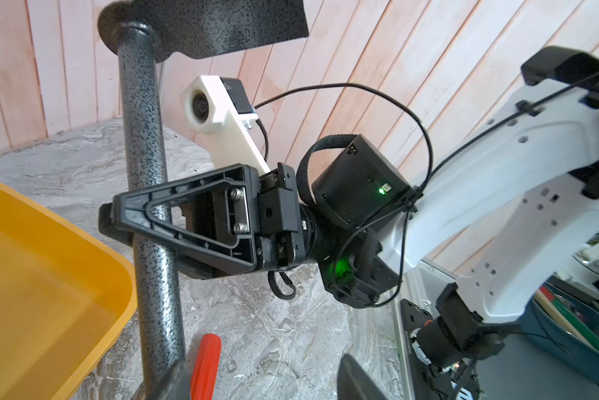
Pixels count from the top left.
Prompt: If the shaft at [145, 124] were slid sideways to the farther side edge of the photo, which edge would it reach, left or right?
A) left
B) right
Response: B

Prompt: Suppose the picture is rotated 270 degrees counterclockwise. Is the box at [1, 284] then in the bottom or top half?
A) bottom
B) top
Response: B

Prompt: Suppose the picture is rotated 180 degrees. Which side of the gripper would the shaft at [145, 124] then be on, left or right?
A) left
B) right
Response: B

